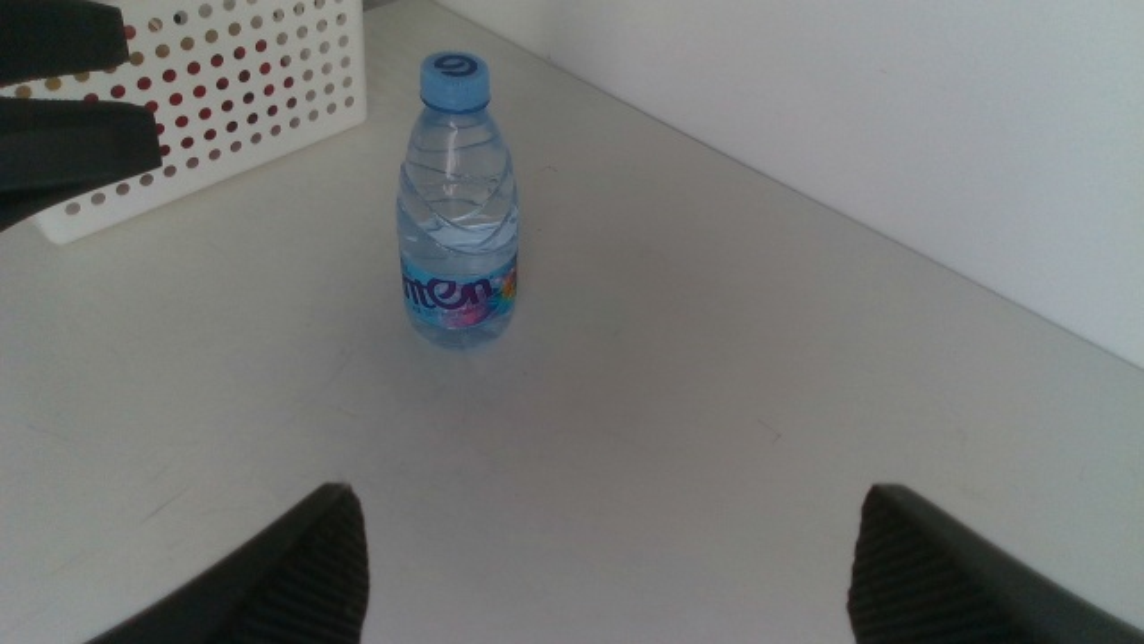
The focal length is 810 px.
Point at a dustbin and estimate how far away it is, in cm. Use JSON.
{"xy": [224, 99], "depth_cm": 52.3}
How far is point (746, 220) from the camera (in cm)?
59.1
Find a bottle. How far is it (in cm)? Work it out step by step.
Pixel: (462, 203)
Endpoints: (458, 52), (458, 346)
Size in pixels = 346 - 52 = 294 px
Real size ≈ 16.0 cm
Depth = focal length * real size / size in pixels = 810 * 16.0 / 294 = 44.1 cm
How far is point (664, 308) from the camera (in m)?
0.514
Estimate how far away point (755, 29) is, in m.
0.559
